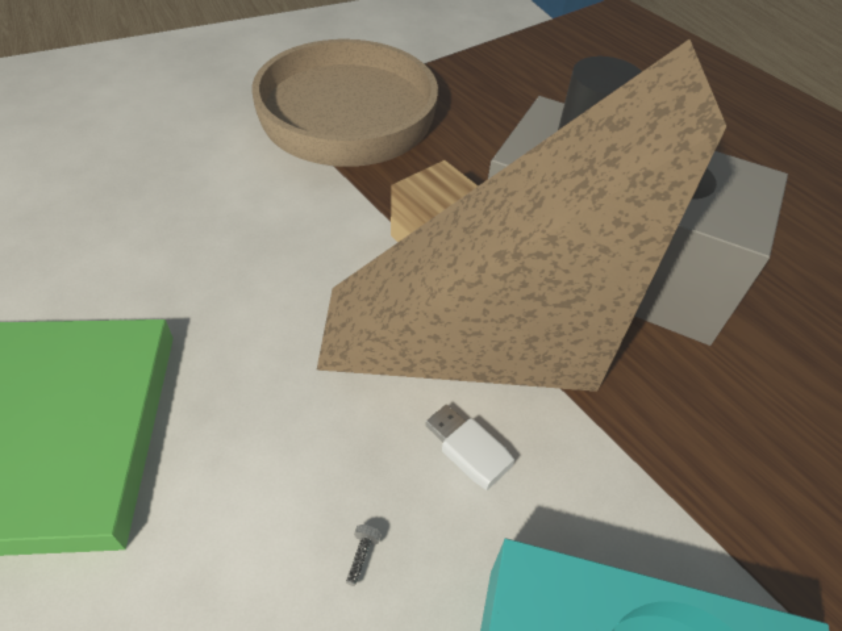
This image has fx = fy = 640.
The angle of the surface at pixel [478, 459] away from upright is 90 deg.
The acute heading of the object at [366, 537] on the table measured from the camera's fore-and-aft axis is 13 deg.
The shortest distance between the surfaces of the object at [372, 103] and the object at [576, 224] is 9 cm.
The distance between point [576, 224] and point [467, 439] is 10 cm.
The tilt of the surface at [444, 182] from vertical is 90 deg.
